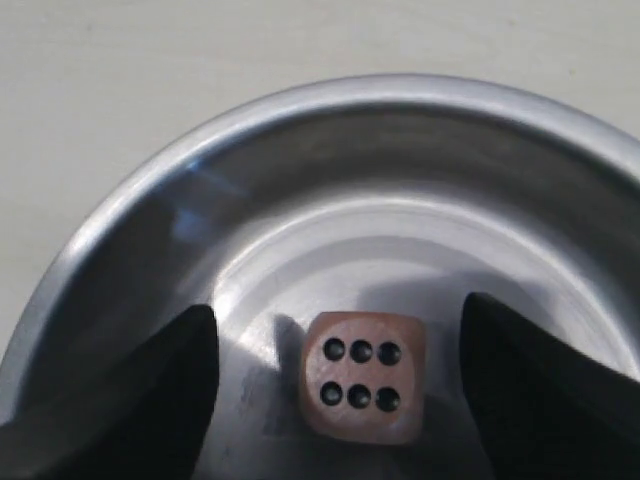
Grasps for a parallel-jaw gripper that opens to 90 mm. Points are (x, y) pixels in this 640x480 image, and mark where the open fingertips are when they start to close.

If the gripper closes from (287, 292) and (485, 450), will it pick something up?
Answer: Yes

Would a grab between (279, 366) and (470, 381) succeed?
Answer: Yes

